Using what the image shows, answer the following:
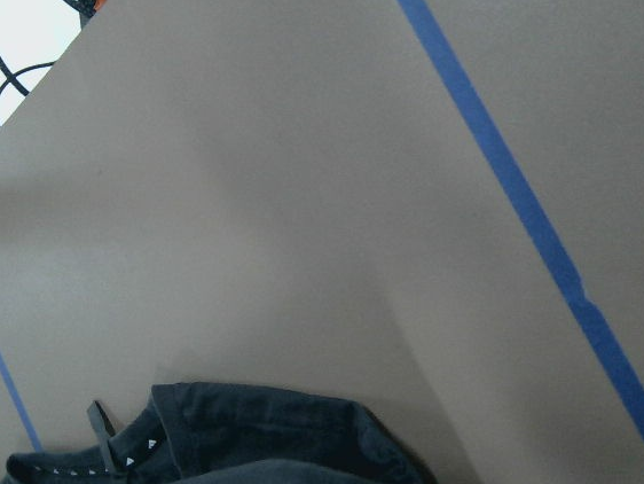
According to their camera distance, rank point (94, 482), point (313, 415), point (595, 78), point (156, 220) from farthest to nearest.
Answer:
point (94, 482)
point (156, 220)
point (313, 415)
point (595, 78)

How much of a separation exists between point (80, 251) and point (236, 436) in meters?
0.165

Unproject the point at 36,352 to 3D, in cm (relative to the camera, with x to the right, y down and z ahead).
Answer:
(-21.3, 8.3, 39.0)

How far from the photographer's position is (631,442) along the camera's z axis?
8.64 inches

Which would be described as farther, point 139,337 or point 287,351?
point 139,337

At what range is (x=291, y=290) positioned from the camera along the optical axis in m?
0.283

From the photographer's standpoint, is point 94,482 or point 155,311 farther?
point 94,482

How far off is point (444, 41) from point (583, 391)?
162 millimetres

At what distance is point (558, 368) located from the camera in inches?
9.02

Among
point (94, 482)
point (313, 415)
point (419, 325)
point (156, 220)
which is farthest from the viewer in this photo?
point (94, 482)

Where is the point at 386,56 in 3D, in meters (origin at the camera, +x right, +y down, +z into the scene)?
(0.030, -0.086, 0.248)

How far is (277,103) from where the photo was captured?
276 millimetres

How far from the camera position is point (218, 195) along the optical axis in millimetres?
299

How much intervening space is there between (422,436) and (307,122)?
0.166 meters

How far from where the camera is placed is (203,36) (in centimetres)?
29.2

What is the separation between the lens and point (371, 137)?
255 millimetres

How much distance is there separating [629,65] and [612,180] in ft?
0.143

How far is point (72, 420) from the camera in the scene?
1.243ft

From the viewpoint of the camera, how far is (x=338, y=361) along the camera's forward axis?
27.4cm

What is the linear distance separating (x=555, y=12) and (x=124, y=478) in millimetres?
362

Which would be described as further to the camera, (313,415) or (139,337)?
(139,337)

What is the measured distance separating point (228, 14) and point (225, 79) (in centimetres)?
3.3

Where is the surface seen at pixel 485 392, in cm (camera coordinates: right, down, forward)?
(7.5, 6.9, 24.4)
